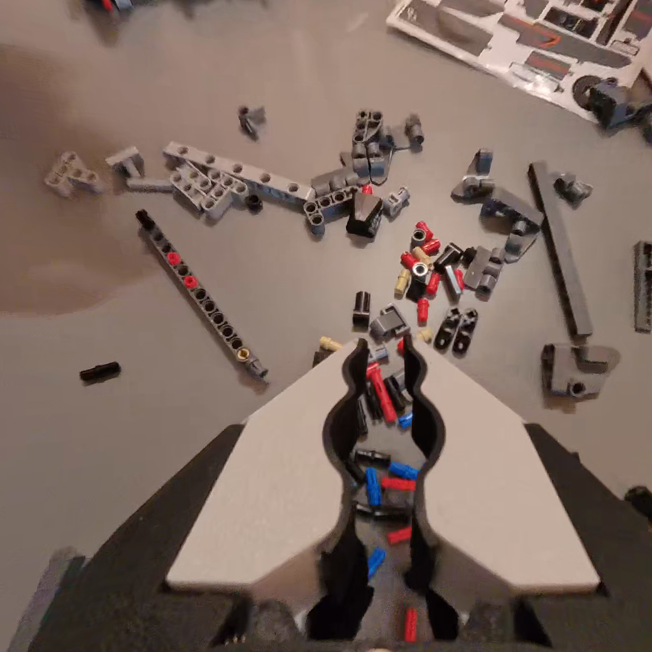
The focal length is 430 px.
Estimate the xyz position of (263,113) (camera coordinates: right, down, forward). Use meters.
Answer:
(-0.031, -0.117, 0.267)

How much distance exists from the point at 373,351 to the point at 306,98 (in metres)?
0.164

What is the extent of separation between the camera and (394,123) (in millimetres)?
261

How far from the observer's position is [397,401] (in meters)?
0.189

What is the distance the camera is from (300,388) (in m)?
0.106

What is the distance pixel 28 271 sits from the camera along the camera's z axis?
9.56 inches

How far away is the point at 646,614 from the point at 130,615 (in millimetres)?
72

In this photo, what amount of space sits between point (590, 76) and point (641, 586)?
0.984 feet

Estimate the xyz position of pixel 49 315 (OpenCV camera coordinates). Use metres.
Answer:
(-0.131, -0.002, 0.231)

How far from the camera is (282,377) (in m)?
0.205

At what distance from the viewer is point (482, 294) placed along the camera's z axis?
0.211 metres

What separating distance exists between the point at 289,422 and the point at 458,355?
129 millimetres

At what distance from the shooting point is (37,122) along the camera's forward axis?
0.284 meters

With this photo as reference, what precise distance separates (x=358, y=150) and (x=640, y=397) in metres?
0.193

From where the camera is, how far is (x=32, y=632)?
169 mm

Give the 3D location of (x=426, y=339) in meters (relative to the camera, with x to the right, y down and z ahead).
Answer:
(0.050, 0.007, 0.200)

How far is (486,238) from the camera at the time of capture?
0.224 meters
